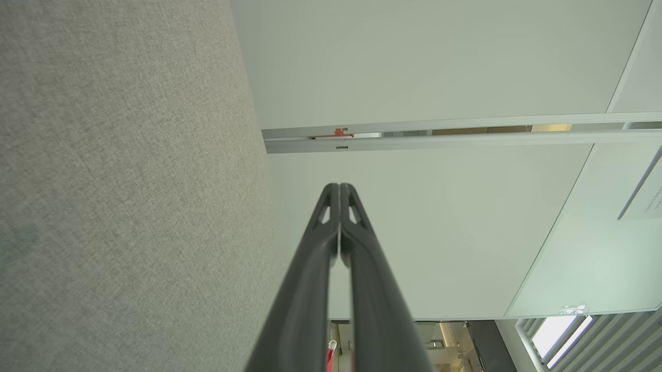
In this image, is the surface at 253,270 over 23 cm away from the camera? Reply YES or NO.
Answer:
YES
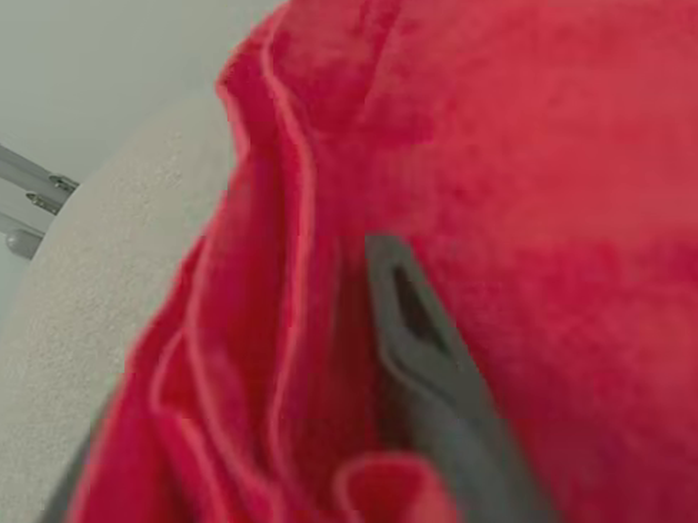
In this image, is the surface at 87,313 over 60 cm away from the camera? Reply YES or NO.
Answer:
NO
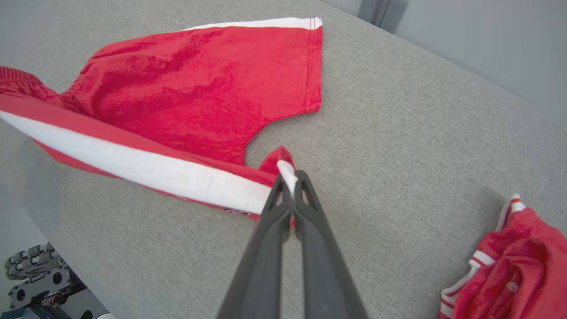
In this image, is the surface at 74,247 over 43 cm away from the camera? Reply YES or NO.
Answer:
NO
